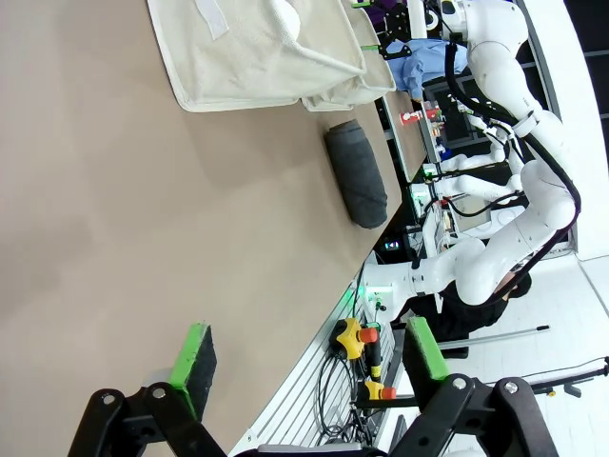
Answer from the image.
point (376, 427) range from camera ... 36.1 inches
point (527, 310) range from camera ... 115.0 inches
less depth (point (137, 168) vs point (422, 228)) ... point (137, 168)
